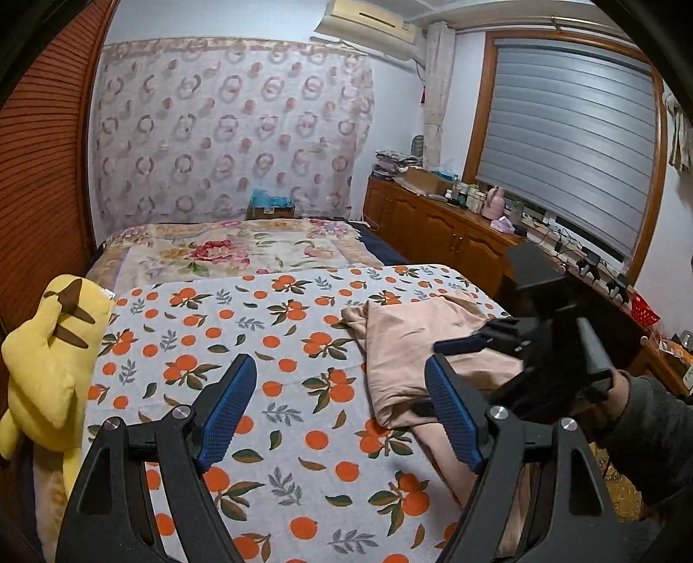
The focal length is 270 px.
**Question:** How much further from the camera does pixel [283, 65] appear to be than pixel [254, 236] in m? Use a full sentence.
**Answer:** With pixel [254, 236] set to zero depth, pixel [283, 65] sits at 0.22 m.

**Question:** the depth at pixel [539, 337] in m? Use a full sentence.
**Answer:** The camera sees pixel [539, 337] at a depth of 0.13 m.

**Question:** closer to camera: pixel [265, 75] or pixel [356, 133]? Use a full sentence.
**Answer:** Of the two, pixel [265, 75] and pixel [356, 133], the one nearest the camera is pixel [265, 75].

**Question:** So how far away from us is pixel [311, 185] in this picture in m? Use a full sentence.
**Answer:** Looking through the camera, pixel [311, 185] is about 2.11 m away.

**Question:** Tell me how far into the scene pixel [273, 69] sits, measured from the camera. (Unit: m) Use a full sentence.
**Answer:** Pixel [273, 69] appears at a camera distance of 1.45 m.

